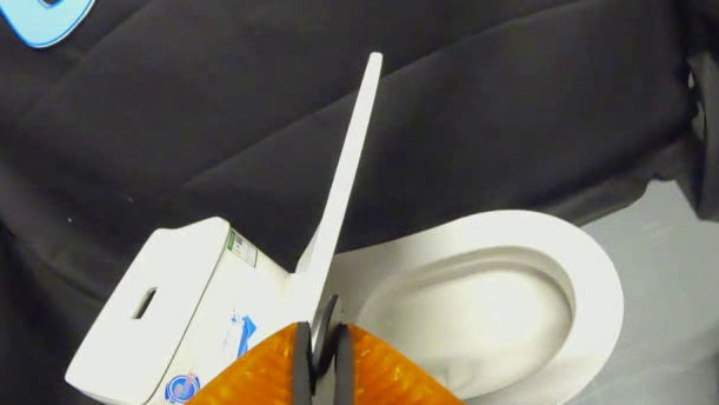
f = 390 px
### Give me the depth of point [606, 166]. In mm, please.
752 mm.

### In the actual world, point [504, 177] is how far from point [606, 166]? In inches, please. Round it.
11 in.

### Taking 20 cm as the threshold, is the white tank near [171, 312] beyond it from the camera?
Yes.

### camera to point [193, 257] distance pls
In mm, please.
481 mm.

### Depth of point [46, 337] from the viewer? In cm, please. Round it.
80 cm.

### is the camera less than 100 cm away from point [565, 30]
Yes.

